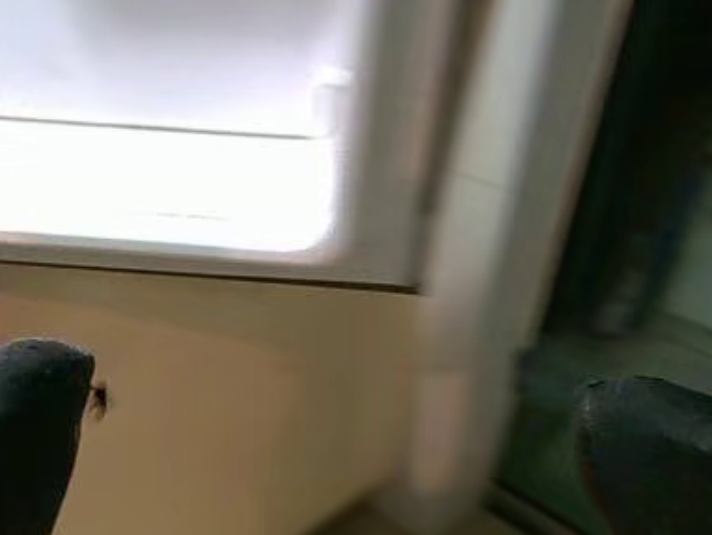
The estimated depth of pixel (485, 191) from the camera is 0.893 meters.
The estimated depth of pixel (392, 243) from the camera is 0.419 meters.
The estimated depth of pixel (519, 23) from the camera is 0.850 meters.
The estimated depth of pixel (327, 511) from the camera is 0.975 meters.
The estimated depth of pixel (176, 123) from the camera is 0.364 meters.
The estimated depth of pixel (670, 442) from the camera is 0.082 meters.
